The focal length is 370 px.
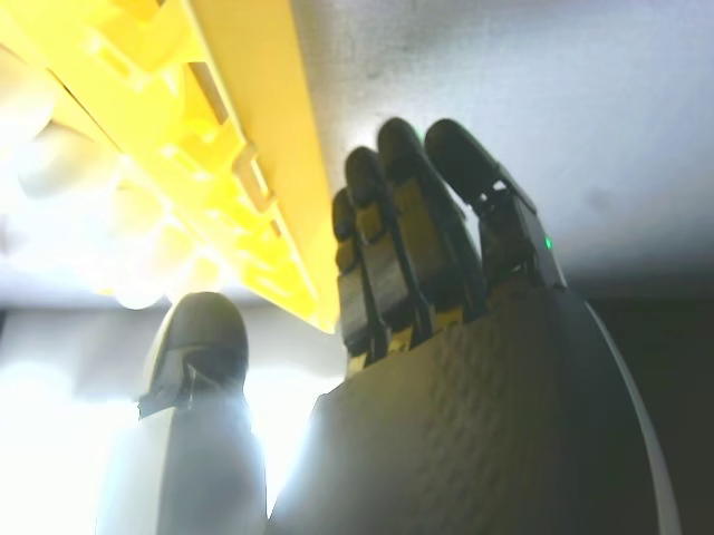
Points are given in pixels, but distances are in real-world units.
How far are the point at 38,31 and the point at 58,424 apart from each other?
20.80 inches

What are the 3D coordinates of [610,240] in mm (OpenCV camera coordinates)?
(203, -39, 326)

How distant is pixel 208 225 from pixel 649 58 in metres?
0.253

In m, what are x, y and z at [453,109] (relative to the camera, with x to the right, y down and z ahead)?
(0.037, -0.090, 0.189)

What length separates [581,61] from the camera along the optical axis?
0.547 ft

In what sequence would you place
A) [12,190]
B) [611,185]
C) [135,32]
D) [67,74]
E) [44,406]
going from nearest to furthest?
[135,32] < [67,74] < [12,190] < [611,185] < [44,406]

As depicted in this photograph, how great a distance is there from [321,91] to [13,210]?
0.555 ft

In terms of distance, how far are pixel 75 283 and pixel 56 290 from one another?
4.5cm

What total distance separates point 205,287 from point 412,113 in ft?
0.671

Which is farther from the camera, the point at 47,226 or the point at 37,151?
the point at 47,226

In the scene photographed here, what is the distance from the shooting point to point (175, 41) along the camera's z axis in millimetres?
106

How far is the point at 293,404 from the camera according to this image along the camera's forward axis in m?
0.452

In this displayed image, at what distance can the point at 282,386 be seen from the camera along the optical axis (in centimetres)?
45.4

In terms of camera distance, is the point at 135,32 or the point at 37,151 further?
the point at 37,151

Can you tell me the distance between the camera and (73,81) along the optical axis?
13.3 centimetres

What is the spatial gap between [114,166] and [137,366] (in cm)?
38.3

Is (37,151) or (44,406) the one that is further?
(44,406)

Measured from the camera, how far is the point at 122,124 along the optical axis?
0.157m

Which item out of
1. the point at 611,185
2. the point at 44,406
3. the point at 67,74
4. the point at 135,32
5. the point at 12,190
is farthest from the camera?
the point at 44,406

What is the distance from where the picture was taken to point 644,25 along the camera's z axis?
15.1 centimetres

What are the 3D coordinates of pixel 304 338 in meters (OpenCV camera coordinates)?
(-0.098, 0.068, 0.463)

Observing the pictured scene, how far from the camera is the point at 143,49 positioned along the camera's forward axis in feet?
0.338

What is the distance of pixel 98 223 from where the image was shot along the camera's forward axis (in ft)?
0.638
